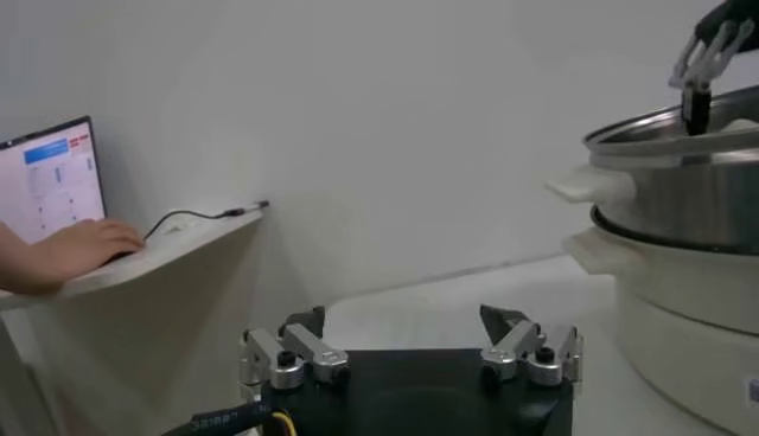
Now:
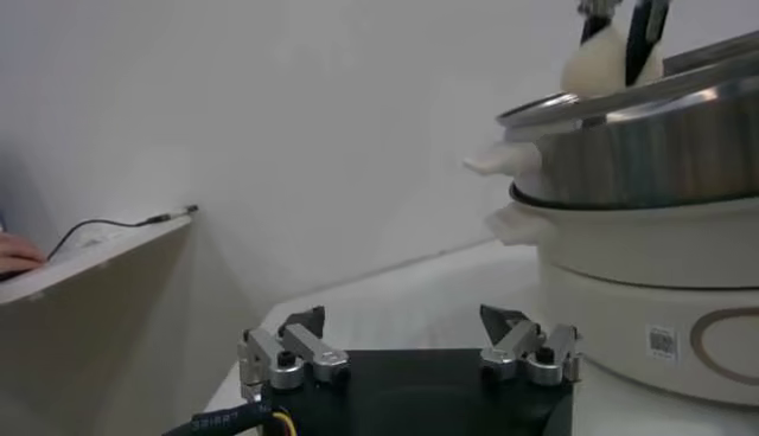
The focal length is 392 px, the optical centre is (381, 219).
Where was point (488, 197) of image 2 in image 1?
[555, 212]
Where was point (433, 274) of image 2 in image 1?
[494, 286]
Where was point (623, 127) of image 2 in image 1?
[731, 169]
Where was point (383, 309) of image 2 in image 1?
[443, 318]
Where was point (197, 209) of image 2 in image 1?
[268, 204]
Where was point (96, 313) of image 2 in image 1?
[173, 294]
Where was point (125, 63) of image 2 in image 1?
[213, 67]
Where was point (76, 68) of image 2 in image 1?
[171, 70]
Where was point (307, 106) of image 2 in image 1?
[379, 112]
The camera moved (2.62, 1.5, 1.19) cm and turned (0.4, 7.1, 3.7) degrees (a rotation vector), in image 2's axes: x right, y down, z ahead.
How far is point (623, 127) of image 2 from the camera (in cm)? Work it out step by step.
Same point in image 1: (731, 169)
Lens distortion: small
With the camera's turn undone = (731, 169) rotated by (-0.4, -7.1, -3.7) degrees = (648, 157)
Disparity in y = 157 - 127 = 30 px
Pixels from centre = 157 - 219 = -62 px
Depth = (focal length · move down - pixels from centre · move ahead) / disparity = (392 · 1.5 - (-62) · 1.19) / 30 = (588 - (-73.78)) / 30 = 661.78 / 30 = 22.1 cm
